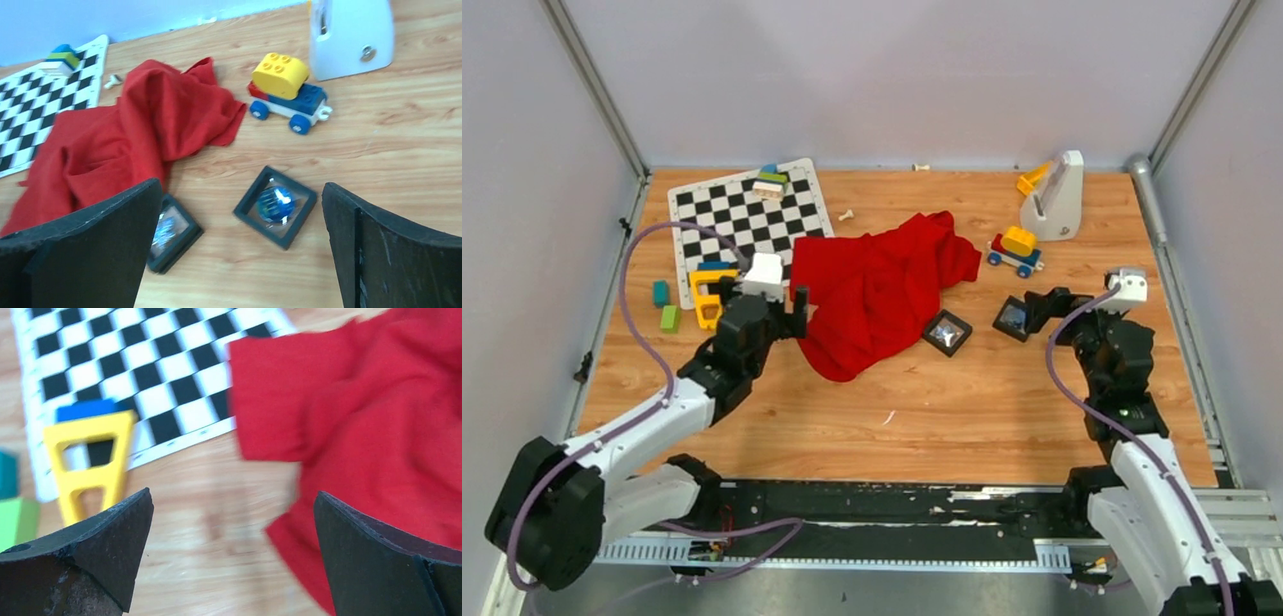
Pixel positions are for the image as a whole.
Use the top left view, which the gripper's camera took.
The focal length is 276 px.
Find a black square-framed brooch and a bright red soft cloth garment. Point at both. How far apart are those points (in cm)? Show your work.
Black square-framed brooch: pixel (172, 232), depth ~ 32.9 cm
Bright red soft cloth garment: pixel (130, 128), depth ~ 34.4 cm
Gap in the image plane ~ 13.8 cm
Depth gap = 34.4 - 32.9 = 1.5 cm
Straight-line distance = sqrt(gap in the image plane**2 + depth gap**2) = sqrt(13.8**2 + 1.5**2) = 13.9 cm
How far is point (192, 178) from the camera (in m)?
0.37
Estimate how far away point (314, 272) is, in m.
0.27
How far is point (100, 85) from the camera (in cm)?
55.6
